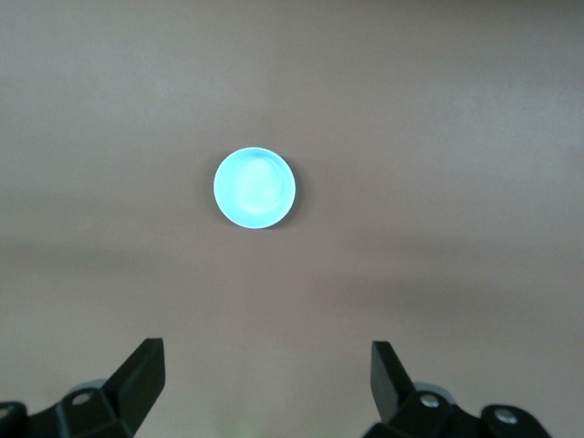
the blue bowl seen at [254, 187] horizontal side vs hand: left
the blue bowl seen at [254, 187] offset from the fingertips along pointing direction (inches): 15.9
